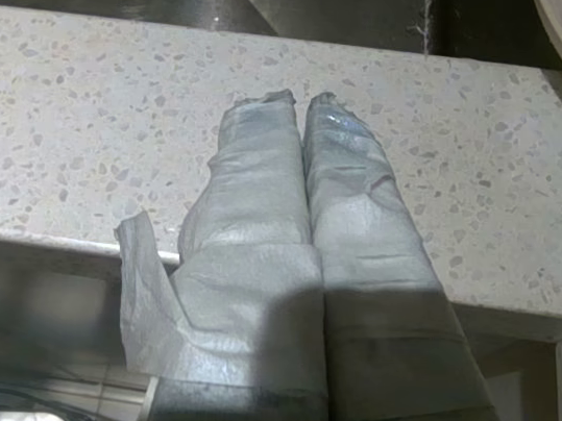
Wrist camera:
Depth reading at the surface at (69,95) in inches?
10.0
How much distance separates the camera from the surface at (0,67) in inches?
10.1
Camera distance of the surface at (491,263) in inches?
9.4
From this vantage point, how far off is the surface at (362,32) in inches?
21.3
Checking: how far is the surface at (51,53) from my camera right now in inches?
10.3
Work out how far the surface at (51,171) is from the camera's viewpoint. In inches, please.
9.6
